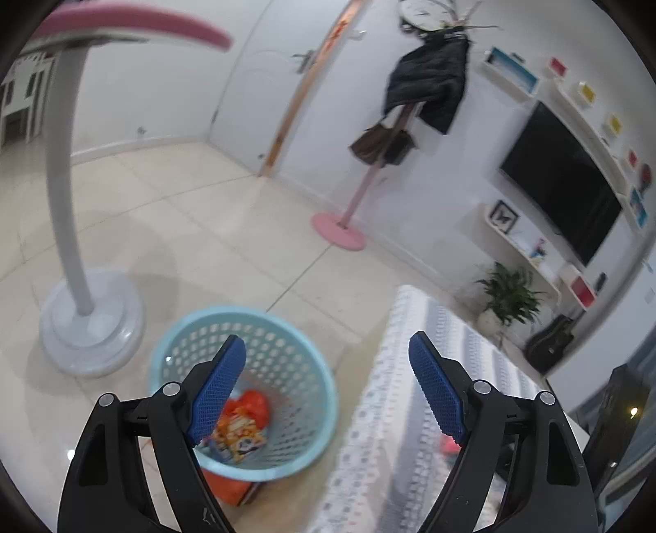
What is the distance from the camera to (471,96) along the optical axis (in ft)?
3.593

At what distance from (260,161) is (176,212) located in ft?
2.907

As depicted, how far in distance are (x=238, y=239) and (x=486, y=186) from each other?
1489mm

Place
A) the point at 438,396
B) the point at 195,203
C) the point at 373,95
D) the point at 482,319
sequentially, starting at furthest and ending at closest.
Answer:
the point at 482,319 > the point at 373,95 > the point at 195,203 > the point at 438,396

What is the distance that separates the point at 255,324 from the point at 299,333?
0.076 metres

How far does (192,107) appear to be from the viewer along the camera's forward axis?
1460mm

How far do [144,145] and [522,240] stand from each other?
2.757m

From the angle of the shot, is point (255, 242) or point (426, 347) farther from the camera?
point (255, 242)

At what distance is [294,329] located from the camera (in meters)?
0.414

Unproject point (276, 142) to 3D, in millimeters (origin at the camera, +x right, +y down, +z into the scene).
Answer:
(-371, -927, 1620)

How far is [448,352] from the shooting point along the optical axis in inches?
17.41

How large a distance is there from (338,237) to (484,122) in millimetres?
1208

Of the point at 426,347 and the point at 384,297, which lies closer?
the point at 426,347

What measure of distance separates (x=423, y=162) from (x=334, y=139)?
60.4 centimetres

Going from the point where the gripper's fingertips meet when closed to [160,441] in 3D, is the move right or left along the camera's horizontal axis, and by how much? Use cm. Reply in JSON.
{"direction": "left", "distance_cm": 4.6}

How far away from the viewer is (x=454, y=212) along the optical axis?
1472 millimetres

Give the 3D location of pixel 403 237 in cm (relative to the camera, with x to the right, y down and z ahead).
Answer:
(51.3, -23.5, 166.6)

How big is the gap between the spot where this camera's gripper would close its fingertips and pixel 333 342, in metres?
0.787

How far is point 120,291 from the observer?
1.831 ft

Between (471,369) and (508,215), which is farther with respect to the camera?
(508,215)

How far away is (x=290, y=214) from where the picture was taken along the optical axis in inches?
58.06

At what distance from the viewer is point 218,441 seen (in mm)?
365

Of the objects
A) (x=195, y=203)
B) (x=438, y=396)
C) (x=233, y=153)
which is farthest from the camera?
(x=233, y=153)

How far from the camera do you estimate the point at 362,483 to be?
0.640 feet

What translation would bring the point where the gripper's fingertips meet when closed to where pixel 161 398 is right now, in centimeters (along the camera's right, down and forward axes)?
(-5.4, 0.6, -7.0)

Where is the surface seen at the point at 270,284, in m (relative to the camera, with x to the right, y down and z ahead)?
(-0.225, 0.050, 0.960)

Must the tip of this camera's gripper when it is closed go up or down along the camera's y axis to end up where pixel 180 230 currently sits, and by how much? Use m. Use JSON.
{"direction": "up", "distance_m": 0.211}
